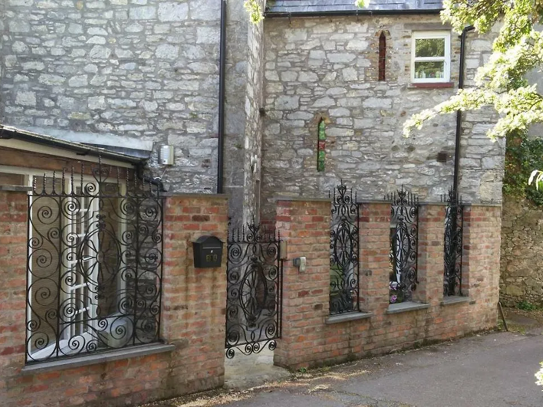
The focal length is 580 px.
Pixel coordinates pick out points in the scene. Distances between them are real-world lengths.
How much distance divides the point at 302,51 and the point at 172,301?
649 cm

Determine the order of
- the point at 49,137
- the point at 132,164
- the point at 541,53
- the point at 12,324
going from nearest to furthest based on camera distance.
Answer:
1. the point at 12,324
2. the point at 49,137
3. the point at 541,53
4. the point at 132,164

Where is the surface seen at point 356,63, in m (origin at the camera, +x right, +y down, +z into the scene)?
(1.51, -2.48, 10.28)

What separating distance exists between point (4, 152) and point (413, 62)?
286 inches

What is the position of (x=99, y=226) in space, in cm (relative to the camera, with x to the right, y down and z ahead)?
(-148, 20, 494)

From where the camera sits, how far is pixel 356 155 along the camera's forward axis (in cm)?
1037

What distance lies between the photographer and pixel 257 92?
9560mm

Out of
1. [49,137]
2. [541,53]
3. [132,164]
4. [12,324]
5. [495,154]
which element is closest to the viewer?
[12,324]

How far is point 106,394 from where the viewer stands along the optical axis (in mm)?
4735

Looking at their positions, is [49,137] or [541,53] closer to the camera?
[49,137]

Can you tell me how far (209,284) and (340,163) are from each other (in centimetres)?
552

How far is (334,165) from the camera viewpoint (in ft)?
34.2

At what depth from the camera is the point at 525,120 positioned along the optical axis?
6317 millimetres

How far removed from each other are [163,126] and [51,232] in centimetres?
400

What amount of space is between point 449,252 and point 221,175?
3541mm

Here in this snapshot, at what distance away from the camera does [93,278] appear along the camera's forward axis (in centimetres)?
686

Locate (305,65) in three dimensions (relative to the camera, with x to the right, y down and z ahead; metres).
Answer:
(0.61, -2.46, 10.33)

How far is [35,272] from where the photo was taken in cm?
600

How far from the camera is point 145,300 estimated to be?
211 inches

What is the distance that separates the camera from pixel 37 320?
596 cm

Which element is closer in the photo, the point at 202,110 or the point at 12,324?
the point at 12,324

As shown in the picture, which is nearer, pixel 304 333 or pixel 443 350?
pixel 304 333

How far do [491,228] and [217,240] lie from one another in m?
5.14
